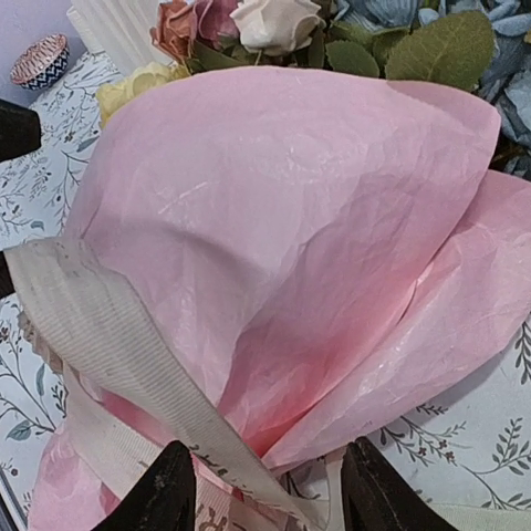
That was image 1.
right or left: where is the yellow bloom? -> left
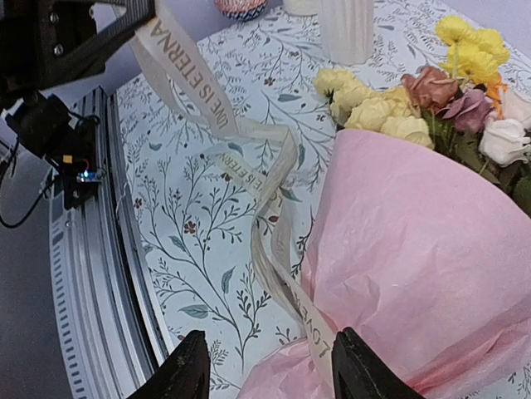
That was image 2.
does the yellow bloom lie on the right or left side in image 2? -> right
